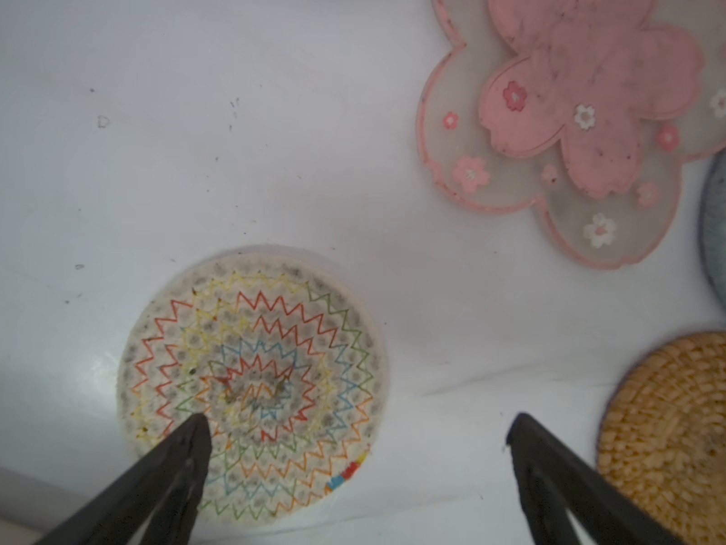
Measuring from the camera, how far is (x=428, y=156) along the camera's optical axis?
0.12 m

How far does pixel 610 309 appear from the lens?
5.43 inches

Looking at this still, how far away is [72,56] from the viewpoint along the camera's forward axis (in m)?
0.11

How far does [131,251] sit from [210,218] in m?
0.03

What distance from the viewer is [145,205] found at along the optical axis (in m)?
0.12

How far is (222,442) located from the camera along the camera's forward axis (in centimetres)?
12.9

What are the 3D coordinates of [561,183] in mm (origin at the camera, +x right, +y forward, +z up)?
(83, 128, 35)

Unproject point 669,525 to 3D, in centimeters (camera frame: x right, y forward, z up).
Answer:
(14.4, 15.2, -11.1)

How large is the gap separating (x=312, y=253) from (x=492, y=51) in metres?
0.10

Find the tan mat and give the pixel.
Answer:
(705, 434)

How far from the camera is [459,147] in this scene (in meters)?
0.12

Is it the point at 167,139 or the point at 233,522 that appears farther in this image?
the point at 233,522

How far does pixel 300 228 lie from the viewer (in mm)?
122

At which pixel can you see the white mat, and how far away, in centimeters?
(253, 378), 12.6 centimeters

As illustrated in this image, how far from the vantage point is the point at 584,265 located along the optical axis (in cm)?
13.3

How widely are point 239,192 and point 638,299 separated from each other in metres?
0.18

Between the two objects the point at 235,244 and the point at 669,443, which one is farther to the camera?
the point at 669,443

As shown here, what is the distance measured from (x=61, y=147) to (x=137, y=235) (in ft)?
0.13
